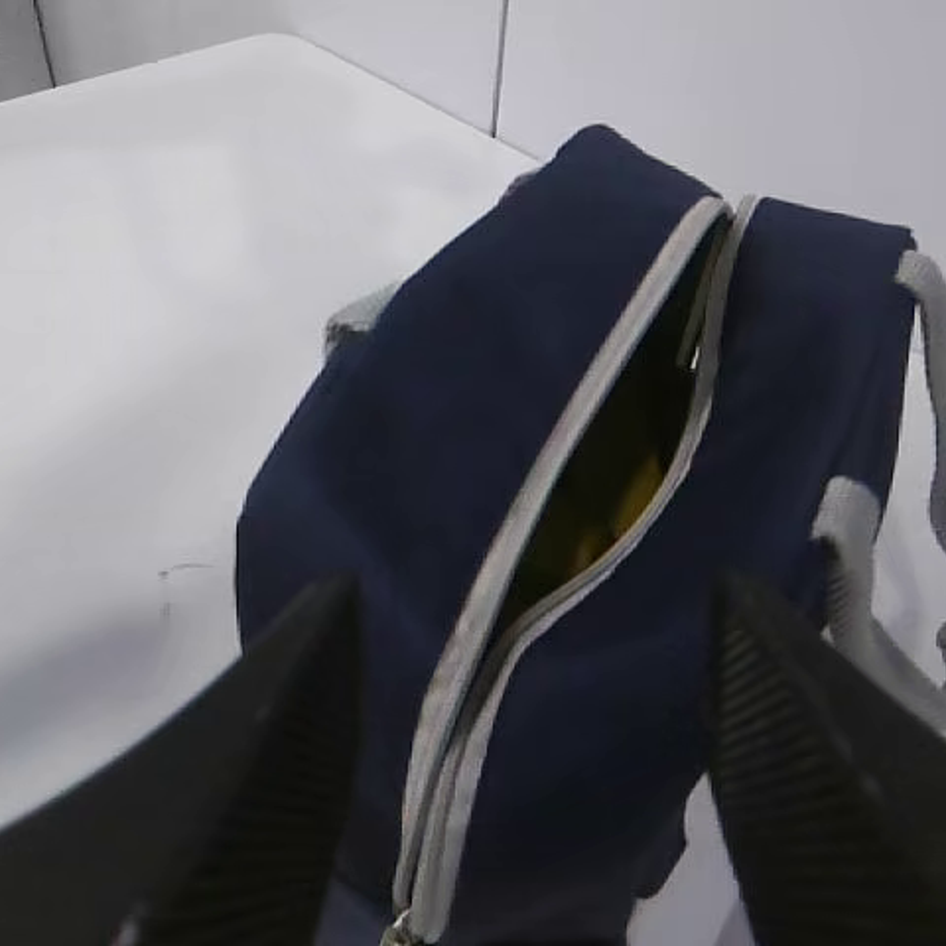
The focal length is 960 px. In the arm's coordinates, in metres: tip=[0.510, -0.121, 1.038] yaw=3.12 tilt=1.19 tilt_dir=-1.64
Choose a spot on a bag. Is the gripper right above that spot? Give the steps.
Bag: pixel (499, 395)
Spot straight below the gripper: below the image
Gap right in the image ~ 0.001 m
Gap up in the image ~ 0.095 m
Image right, in the arm's axes = (cos(yaw), sin(yaw)) = (cos(3.12), sin(3.12)) = (-1.000, 0.022)
Image up, in the arm's axes = (-sin(yaw), cos(yaw)) = (-0.022, -1.000)
Move = gap right * image right + gap up * image up = 0.001 * (-1.000, 0.022) + 0.095 * (-0.022, -1.000) = (-0.003, -0.095) m
New position = tip + move = (0.510, -0.121) + (-0.003, -0.095) = (0.507, -0.216) m
Distance to move = sqrt((-0.003)**2 + (-0.095)**2) = 0.095 m
Lined up (within 0.02 m)? 0.095 >= 0.02, so no
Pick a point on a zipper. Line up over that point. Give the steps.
Zipper: pixel (562, 600)
Spot straight below the gripper: below the image
Gap right in the image ~ 0.017 m
Gap up in the image ~ 0.052 m
Image right, in the arm's axes = (cos(yaw), sin(yaw)) = (cos(3.12), sin(3.12)) = (-1.000, 0.022)
Image up, in the arm's axes = (-sin(yaw), cos(yaw)) = (-0.022, -1.000)
Move = gap right * image right + gap up * image up = 0.017 * (-1.000, 0.022) + 0.052 * (-0.022, -1.000) = (-0.018, -0.052) m
New position = tip + move = (0.510, -0.121) + (-0.018, -0.052) = (0.492, -0.173) m
Distance to move = sqrt((-0.018)**2 + (-0.052)**2) = 0.055 m
Lined up already (within 0.02 m)? 0.055 >= 0.02, so no
